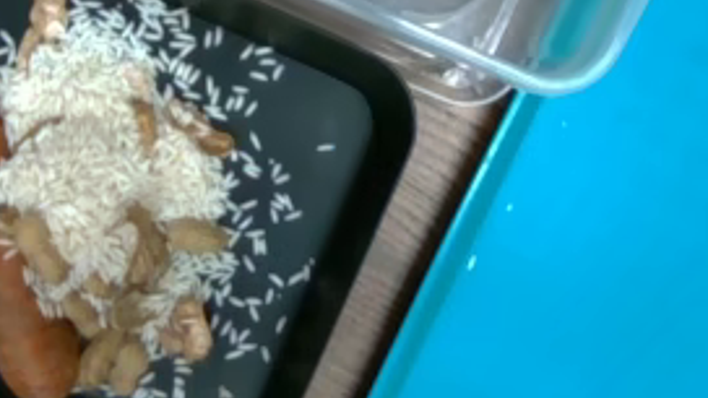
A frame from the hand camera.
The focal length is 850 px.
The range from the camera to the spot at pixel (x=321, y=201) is 13 in.
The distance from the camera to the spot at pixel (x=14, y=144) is 12 in.
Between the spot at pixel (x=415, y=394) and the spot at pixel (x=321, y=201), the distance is 3 in.
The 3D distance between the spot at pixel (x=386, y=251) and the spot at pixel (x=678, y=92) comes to 5 in.
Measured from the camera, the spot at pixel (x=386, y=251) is 13 in away.
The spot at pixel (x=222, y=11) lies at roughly 12 in from the camera.
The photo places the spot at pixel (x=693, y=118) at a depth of 13 in.
